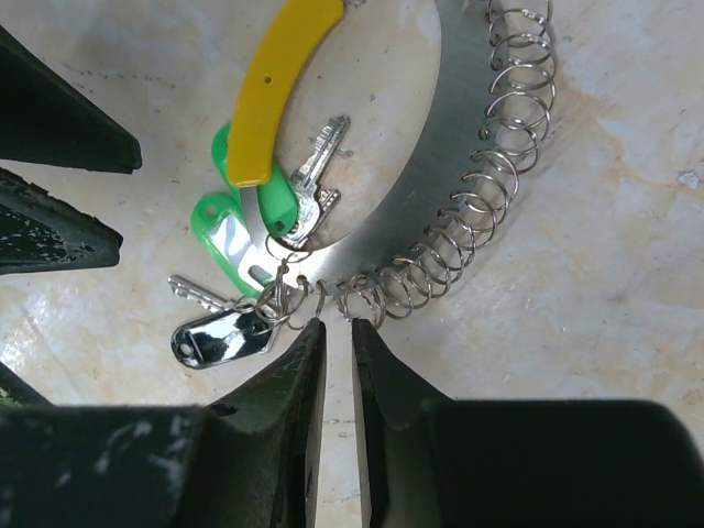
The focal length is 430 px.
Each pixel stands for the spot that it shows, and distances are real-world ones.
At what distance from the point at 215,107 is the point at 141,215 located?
56mm

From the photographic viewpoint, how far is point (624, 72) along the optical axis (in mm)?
151

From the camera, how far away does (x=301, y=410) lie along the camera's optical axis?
0.075m

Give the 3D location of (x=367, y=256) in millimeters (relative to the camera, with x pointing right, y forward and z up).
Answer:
(7, 175, 4)

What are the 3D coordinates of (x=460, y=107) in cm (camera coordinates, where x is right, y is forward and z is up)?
(4.0, 15.9, 5.9)

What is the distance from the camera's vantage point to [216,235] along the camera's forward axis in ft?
0.583

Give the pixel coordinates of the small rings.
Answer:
(483,187)

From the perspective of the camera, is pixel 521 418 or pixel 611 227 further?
pixel 611 227

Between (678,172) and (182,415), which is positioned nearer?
(182,415)

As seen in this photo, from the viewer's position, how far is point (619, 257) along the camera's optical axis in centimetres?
16.4

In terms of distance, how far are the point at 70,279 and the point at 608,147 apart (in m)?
0.231

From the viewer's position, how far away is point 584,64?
15.2 centimetres

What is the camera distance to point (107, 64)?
0.563ft

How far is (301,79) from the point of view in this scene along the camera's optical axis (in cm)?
16.4

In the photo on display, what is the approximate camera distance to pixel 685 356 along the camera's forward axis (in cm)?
16.9

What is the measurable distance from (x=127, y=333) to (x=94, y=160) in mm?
85

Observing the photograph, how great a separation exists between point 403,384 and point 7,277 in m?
0.205

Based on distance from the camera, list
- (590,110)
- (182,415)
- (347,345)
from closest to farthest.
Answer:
(182,415) → (590,110) → (347,345)
